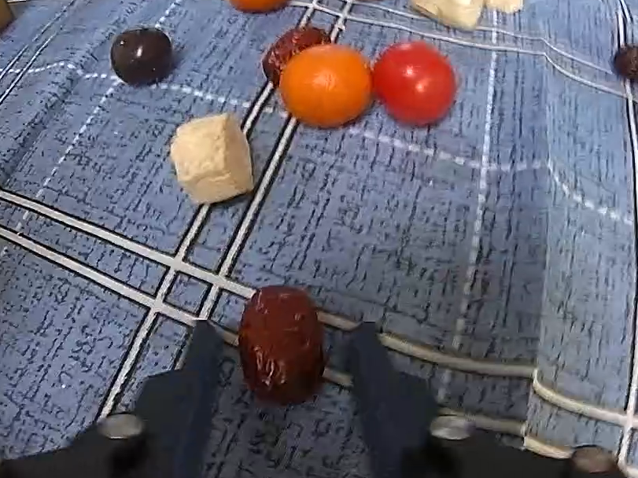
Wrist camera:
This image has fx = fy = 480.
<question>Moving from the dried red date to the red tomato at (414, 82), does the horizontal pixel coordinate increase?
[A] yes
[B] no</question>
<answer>[A]</answer>
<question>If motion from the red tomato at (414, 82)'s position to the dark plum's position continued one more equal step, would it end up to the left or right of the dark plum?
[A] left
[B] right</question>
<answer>[A]</answer>
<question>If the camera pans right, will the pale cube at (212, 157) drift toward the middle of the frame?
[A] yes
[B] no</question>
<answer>[B]</answer>
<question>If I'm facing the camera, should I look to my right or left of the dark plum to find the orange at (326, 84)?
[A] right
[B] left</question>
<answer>[B]</answer>
